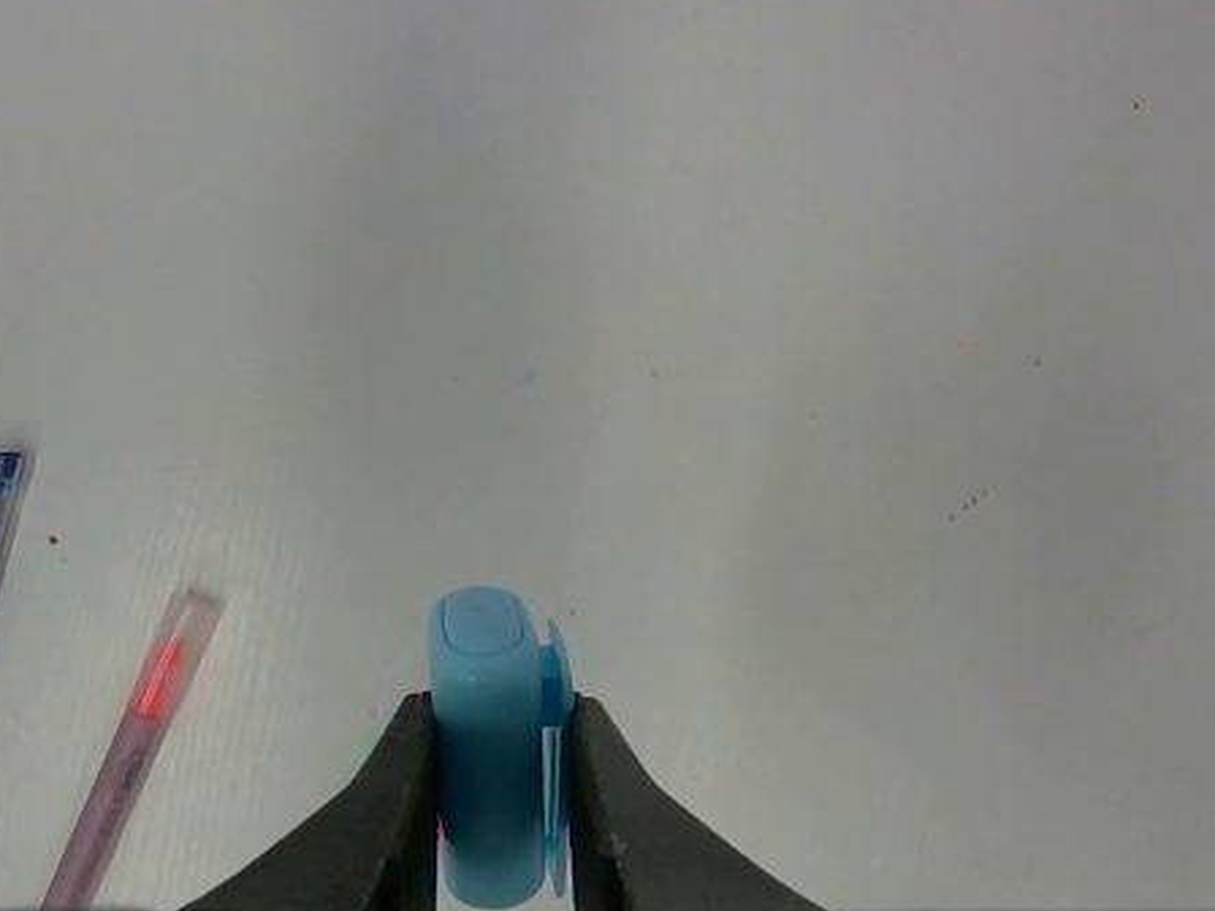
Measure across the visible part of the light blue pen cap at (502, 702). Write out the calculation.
Actual size ≈ 4.3 cm
Endpoints: (495, 591), (515, 904)
Size in pixels = sqrt((515 - 495)^2 + (904 - 591)^2) = 314 px
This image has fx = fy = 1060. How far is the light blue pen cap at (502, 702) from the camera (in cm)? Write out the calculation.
Depth = focal length * actual size / size in pixels = 1060 * 4.3 / 314 = 14.5 cm
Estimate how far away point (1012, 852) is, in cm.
32.5
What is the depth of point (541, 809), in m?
0.140
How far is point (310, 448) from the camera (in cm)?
32.7
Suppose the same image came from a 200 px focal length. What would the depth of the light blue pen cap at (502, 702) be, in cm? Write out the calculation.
Depth = focal length * actual size / size in pixels = 200 * 4.3 / 314 = 2.7 cm
